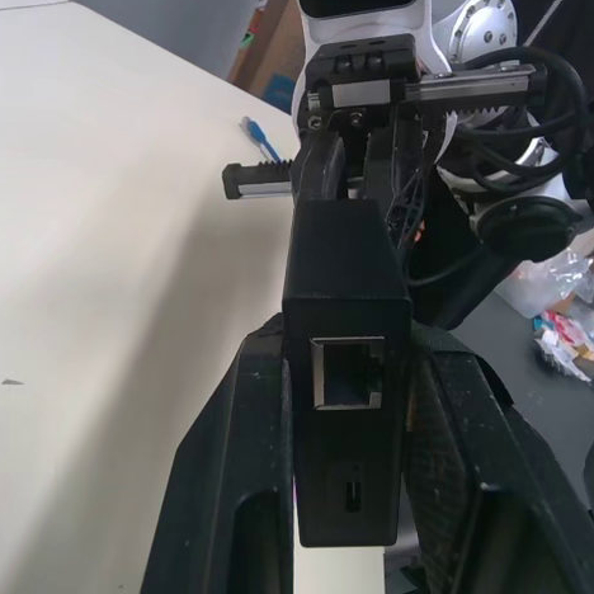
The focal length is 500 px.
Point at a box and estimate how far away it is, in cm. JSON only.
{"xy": [345, 367], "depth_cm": 8.0}
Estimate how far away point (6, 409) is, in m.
0.181
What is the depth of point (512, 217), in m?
0.301
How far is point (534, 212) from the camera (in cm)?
29.7
